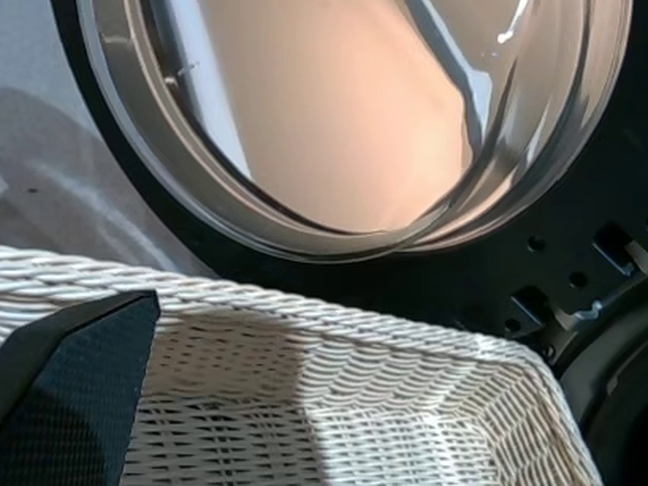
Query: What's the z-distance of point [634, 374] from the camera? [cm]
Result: 37.7 cm
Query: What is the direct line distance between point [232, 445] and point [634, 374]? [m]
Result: 0.253 m
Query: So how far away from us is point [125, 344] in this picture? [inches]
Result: 3.8 in
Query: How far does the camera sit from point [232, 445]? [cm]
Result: 28.5 cm
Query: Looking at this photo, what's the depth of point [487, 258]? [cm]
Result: 37.0 cm
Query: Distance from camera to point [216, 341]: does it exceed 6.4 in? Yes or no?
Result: yes
